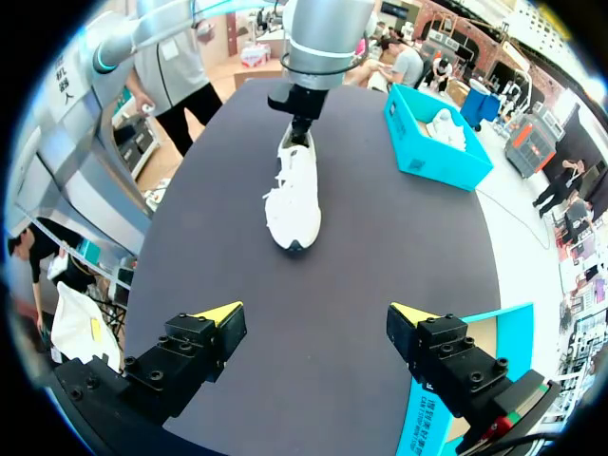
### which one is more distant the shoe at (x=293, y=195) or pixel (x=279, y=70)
Probably pixel (x=279, y=70).

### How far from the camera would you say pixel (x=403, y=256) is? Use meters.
0.409 meters.

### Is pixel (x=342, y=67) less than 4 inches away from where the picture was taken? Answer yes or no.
No.

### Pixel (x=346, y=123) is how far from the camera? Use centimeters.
59.8 centimeters.

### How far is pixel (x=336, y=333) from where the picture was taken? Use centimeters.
About 33.0 centimeters.

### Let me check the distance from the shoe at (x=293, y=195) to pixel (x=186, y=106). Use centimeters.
About 105.7 centimeters.

